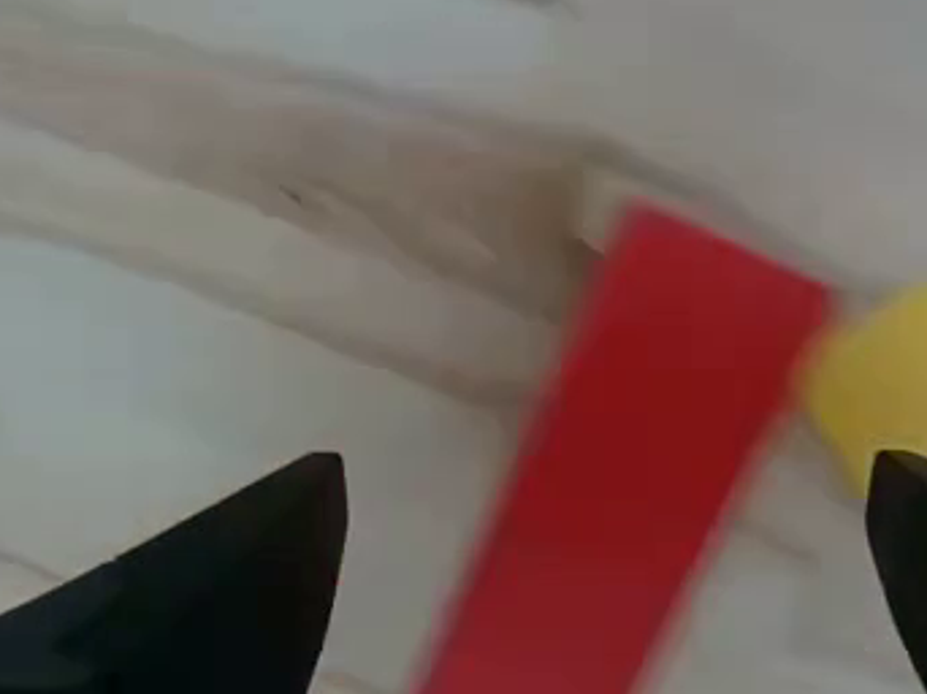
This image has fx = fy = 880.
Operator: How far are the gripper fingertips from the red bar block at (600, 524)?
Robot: 0.3in
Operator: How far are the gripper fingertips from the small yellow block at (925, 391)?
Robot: 2.8in
